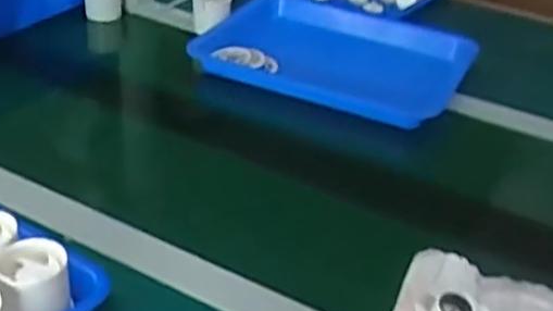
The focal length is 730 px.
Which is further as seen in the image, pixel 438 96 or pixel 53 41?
pixel 53 41

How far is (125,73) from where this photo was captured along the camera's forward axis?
1.170 metres

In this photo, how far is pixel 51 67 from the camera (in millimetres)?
1101

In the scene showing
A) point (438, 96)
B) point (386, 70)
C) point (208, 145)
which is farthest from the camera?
point (208, 145)

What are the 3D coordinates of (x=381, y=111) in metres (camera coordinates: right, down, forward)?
(0.130, -0.054, 0.905)

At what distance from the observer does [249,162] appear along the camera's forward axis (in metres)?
1.008

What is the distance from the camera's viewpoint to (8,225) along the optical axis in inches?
23.31

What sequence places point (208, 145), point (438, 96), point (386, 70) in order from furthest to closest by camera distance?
point (208, 145) → point (386, 70) → point (438, 96)

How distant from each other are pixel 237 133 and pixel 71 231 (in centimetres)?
32.9

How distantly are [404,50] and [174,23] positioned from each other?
34.4cm

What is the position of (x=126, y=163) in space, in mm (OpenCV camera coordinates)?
(-258, 14, 1264)

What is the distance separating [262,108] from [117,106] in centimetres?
36.3

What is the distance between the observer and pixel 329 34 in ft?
3.519

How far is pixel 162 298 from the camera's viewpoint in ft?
1.963

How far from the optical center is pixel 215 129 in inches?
41.52

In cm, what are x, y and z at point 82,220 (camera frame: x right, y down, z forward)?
(-18.9, 6.3, 71.4)

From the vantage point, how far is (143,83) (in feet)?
3.889

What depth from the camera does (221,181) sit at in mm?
1093

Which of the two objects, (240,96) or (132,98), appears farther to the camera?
(132,98)

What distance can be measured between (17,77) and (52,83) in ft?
0.194

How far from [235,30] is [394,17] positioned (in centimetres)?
25.8

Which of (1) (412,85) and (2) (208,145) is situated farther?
(2) (208,145)

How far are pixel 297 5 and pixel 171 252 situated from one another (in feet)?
1.842
